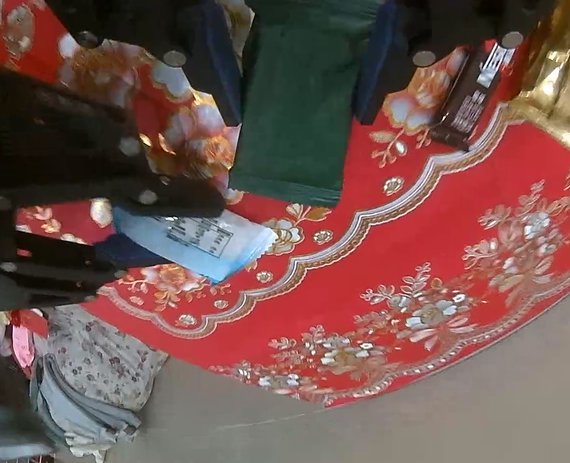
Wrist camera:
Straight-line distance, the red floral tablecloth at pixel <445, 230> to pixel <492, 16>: 15 cm.
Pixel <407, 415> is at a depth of 37 cm.
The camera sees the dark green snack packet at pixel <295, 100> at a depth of 11 cm.
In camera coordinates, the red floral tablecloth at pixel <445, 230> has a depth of 18 cm.
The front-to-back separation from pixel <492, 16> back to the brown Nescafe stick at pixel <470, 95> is 6 cm.
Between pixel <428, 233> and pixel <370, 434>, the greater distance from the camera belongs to pixel <370, 434>.
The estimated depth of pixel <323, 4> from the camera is 9 cm.
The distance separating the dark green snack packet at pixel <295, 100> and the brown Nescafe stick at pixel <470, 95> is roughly 8 cm.
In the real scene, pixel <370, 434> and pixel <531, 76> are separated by 50 cm, point to point.
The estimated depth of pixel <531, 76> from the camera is 10 cm.
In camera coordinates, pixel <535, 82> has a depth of 10 cm.
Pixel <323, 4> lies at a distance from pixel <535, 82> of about 11 cm.
